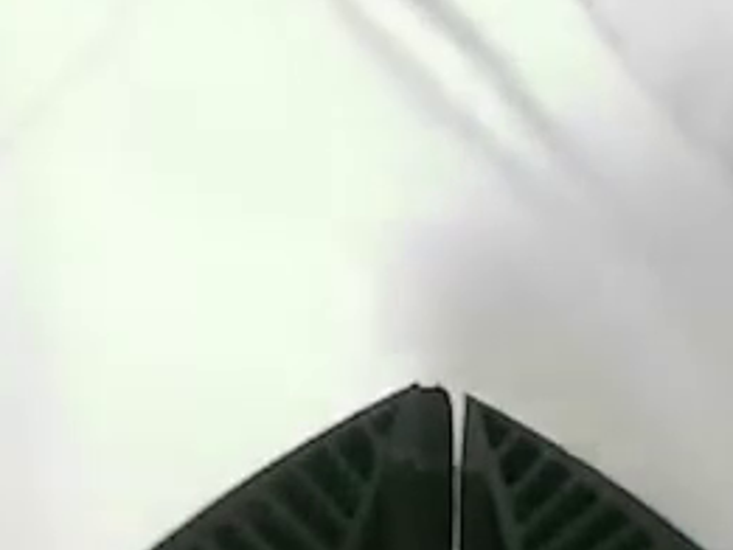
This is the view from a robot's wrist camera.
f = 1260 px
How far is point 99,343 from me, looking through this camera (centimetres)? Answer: It's about 15.9 cm away.
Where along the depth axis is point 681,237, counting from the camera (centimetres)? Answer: Looks like 15.8 cm.
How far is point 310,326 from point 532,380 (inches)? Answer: Looks like 1.1 in.
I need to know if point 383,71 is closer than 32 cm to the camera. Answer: Yes
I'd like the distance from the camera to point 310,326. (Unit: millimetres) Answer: 156 mm.
